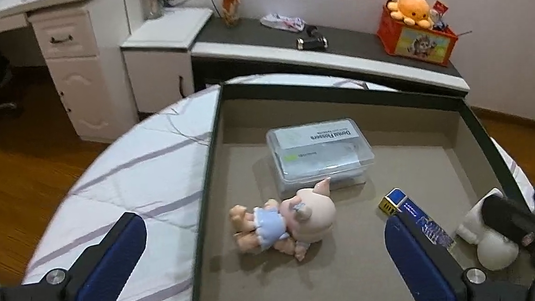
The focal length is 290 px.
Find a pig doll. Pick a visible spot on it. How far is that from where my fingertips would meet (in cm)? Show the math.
Where the fingertips would meet: at (262, 207), depth ≈ 13.1 cm
Pig doll: at (289, 225), depth ≈ 19.6 cm
Forward = object depth - fingertip depth = 19.6 - 13.1 = 6.5 cm
Right of the fingertips ≈ 1.9 cm
Down from the fingertips ≈ 3.2 cm
Straight-line distance = √(forward² + right² + down²) = √(6.5² + 1.9² + 3.2²) = 7.5 cm
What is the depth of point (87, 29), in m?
0.81
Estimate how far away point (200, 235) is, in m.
0.16
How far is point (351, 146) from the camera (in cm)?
25.1
